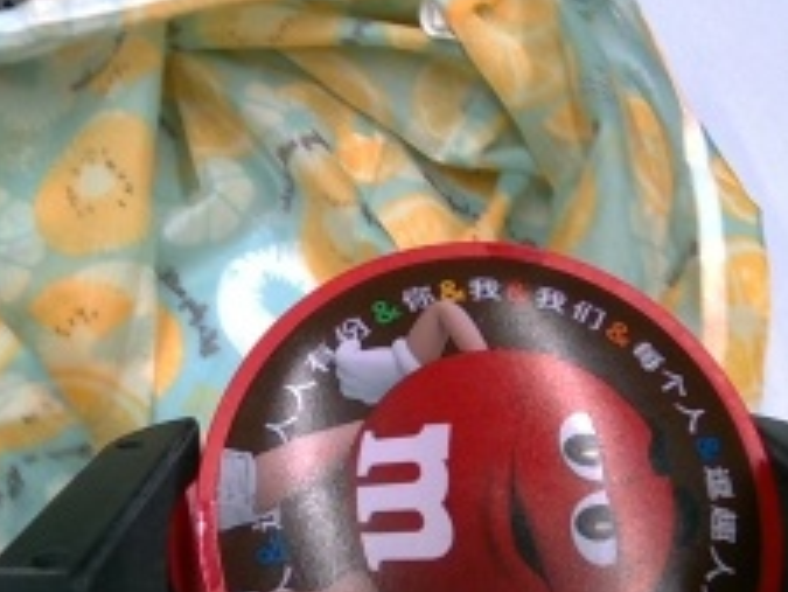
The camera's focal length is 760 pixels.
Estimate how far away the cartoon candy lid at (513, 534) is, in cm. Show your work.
Actual size ≈ 6.2 cm
Edges: (201, 534), (779, 534)
Size in pixels = 779 − 201 = 578 px
Distance from the camera = focal length × actual size / size in pixels = 760 × 6.2 / 578 = 8.2 cm
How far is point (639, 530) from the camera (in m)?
0.082
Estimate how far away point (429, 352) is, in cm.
8.5
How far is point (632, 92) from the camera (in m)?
0.236
